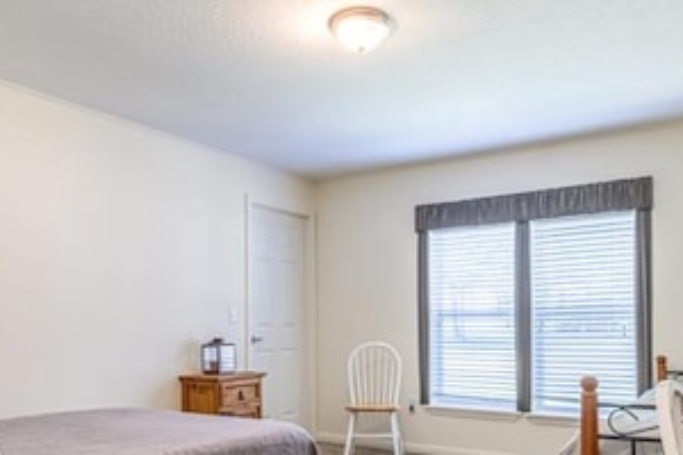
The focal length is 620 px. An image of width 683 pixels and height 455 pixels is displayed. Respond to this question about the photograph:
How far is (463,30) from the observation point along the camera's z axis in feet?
9.43

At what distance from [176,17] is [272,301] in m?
2.74

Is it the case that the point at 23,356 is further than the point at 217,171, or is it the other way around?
the point at 217,171

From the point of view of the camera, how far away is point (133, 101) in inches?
149

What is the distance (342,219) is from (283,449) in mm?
3157

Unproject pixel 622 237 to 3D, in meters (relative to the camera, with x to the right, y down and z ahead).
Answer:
(1.94, 0.09, 4.21)

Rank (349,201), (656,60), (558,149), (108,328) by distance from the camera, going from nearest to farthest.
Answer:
(656,60) → (108,328) → (558,149) → (349,201)

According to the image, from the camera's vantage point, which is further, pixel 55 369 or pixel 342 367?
pixel 342 367

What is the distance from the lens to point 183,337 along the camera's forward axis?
4.24 metres

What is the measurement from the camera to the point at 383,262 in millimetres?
5219

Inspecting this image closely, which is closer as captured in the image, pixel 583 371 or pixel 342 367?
pixel 583 371

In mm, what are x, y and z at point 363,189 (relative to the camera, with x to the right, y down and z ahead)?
(201, -287, 5416)

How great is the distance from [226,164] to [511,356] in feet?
8.47

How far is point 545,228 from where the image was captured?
14.9 ft

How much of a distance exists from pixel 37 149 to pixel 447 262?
2.94 metres

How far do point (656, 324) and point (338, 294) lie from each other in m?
2.56

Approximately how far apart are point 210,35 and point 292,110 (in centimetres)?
100

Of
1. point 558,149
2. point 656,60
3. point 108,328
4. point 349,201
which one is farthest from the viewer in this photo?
point 349,201

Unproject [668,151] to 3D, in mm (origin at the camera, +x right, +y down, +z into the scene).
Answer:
(2145, -477, 4085)

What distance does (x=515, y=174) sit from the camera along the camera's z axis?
15.4 feet

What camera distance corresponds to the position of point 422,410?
4851mm

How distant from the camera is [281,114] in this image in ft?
13.1

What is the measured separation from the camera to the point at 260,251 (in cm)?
505
